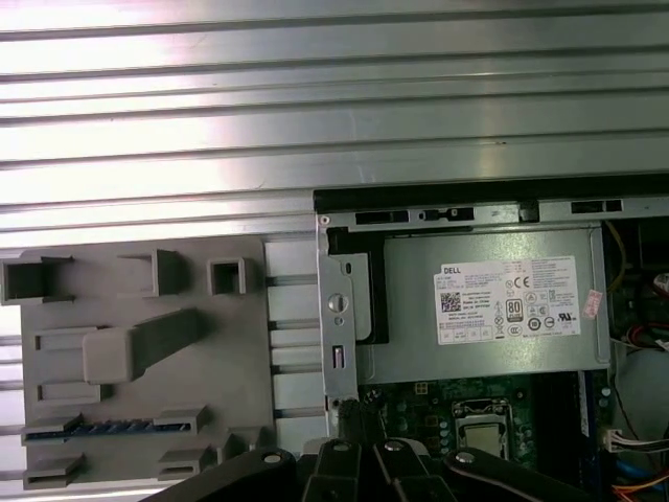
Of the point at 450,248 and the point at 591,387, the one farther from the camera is the point at 591,387.
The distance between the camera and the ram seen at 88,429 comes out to fourteen inches.
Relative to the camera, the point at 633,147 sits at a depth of fifteen inches.
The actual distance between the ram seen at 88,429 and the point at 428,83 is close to seventeen inches.
